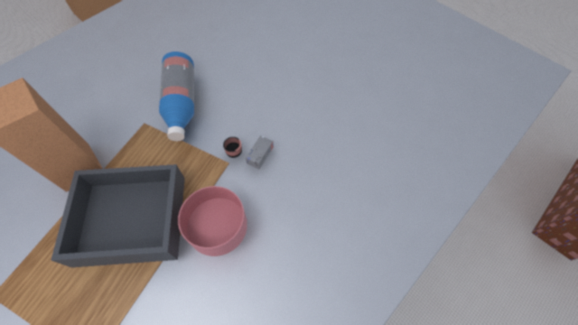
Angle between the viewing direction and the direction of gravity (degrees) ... 29
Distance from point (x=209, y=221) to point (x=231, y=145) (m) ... 0.158
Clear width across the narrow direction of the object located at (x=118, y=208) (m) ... 0.134
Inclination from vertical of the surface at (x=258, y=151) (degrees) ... 89
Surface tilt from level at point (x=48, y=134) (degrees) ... 90
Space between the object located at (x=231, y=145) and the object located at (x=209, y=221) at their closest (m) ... 0.085
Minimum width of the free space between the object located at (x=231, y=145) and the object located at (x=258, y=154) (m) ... 0.020
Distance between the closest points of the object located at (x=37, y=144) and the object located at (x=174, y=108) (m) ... 0.133
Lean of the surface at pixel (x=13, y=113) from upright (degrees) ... 90
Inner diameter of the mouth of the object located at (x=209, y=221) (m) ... 0.101
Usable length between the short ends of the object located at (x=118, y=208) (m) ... 0.155
